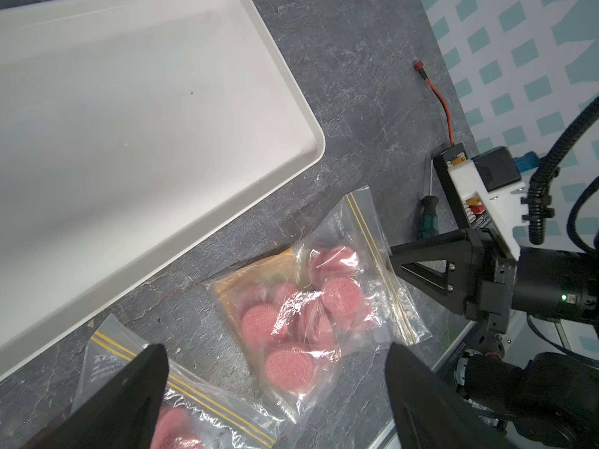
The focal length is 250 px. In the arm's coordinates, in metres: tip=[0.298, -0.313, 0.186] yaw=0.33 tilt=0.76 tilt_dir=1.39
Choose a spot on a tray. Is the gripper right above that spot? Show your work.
Tray: pixel (109, 122)
Where the gripper would land: (200, 302)
Error right in the picture ~ -0.091 m
Error up in the picture ~ 0.155 m
Picture right, in the arm's axes = (cos(yaw), sin(yaw)) = (cos(0.33), sin(0.33)) = (0.946, 0.324)
Picture up, in the arm's axes = (-sin(yaw), cos(yaw)) = (-0.324, 0.946)
Move = error right * picture right + error up * picture up = -0.091 * (0.946, 0.324) + 0.155 * (-0.324, 0.946) = (-0.136, 0.117) m
Target = tip + move = (0.298, -0.313) + (-0.136, 0.117) = (0.162, -0.196) m
Length of the move = sqrt((-0.136)**2 + 0.117**2) = 0.179 m
Lined up (within 0.02 m)? 0.179 >= 0.02, so no
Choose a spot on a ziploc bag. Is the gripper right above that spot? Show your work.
Ziploc bag: pixel (319, 303)
Where the gripper would land: (200, 302)
Error right in the picture ~ 0.119 m
Error up in the picture ~ -0.004 m
Picture right, in the arm's axes = (cos(yaw), sin(yaw)) = (cos(0.33), sin(0.33)) = (0.946, 0.324)
Picture up, in the arm's axes = (-sin(yaw), cos(yaw)) = (-0.324, 0.946)
Move = error right * picture right + error up * picture up = 0.119 * (0.946, 0.324) + (-0.004) * (-0.324, 0.946) = (0.114, 0.035) m
Target = tip + move = (0.298, -0.313) + (0.114, 0.035) = (0.412, -0.278) m
Length of the move = sqrt(0.114**2 + 0.035**2) = 0.119 m
Lined up (within 0.02 m)? 0.119 >= 0.02, so no
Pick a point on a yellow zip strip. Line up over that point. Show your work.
Yellow zip strip: pixel (381, 275)
Where the gripper would land: (200, 302)
Error right in the picture ~ 0.194 m
Error up in the picture ~ 0.023 m
Picture right, in the arm's axes = (cos(yaw), sin(yaw)) = (cos(0.33), sin(0.33)) = (0.946, 0.324)
Picture up, in the arm's axes = (-sin(yaw), cos(yaw)) = (-0.324, 0.946)
Move = error right * picture right + error up * picture up = 0.194 * (0.946, 0.324) + 0.023 * (-0.324, 0.946) = (0.176, 0.085) m
Target = tip + move = (0.298, -0.313) + (0.176, 0.085) = (0.474, -0.228) m
Length of the move = sqrt(0.176**2 + 0.085**2) = 0.195 m
Lined up before the move (within 0.02 m)? 0.195 >= 0.02, so no
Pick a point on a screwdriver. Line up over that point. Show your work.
Screwdriver: pixel (428, 219)
Where the gripper would land: (200, 302)
Error right in the picture ~ 0.323 m
Error up in the picture ~ 0.097 m
Picture right, in the arm's axes = (cos(yaw), sin(yaw)) = (cos(0.33), sin(0.33)) = (0.946, 0.324)
Picture up, in the arm's axes = (-sin(yaw), cos(yaw)) = (-0.324, 0.946)
Move = error right * picture right + error up * picture up = 0.323 * (0.946, 0.324) + 0.097 * (-0.324, 0.946) = (0.274, 0.196) m
Target = tip + move = (0.298, -0.313) + (0.274, 0.196) = (0.572, -0.117) m
Length of the move = sqrt(0.274**2 + 0.196**2) = 0.337 m
Lined up before the move (within 0.02 m)? 0.337 >= 0.02, so no
